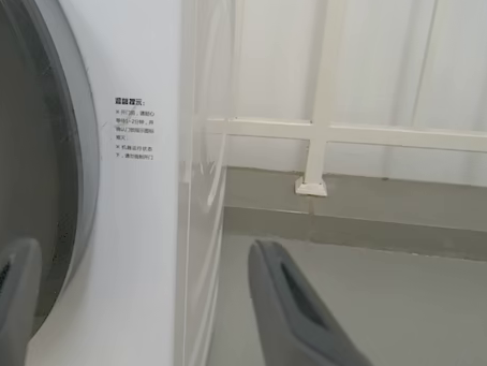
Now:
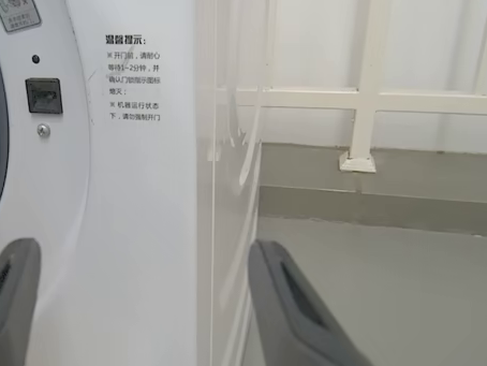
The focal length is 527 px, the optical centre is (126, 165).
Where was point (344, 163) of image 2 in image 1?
[299, 187]
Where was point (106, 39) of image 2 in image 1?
[116, 100]
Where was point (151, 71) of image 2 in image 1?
[148, 124]
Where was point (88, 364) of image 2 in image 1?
[86, 350]
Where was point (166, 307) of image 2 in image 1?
[151, 302]
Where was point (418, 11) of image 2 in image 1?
[366, 53]
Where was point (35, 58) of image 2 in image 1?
hidden
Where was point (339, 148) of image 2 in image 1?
[295, 173]
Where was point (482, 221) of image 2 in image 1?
[418, 240]
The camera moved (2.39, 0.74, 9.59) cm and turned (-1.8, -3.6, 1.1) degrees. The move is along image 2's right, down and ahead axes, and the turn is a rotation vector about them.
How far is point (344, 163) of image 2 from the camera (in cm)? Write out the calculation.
Same point in image 1: (299, 187)
Lens distortion: small
Corrected for the turn = (299, 187) rotated by (1.8, 3.6, -1.1) degrees = (337, 167)
Shift in x = 337 − 344 = -7 px, too small to triangulate
Depth by eye ≈ 108.1 cm
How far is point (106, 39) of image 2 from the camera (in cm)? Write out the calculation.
Same point in image 1: (116, 100)
Lens distortion: small
Corrected for the turn = (116, 100) rotated by (1.8, 3.6, -1.1) degrees = (148, 83)
Shift in y = 83 − 39 = 44 px
Pixels from centre = 83 − 165 = -82 px
Depth = (focal length × move down − pixels from centre × move ahead) ÷ shift = (527 × 0.74 − (-82) × 9.59) ÷ 44 = (389.98 − (-786.38)) ÷ 44 = 1176.36 ÷ 44 = 26.7 cm
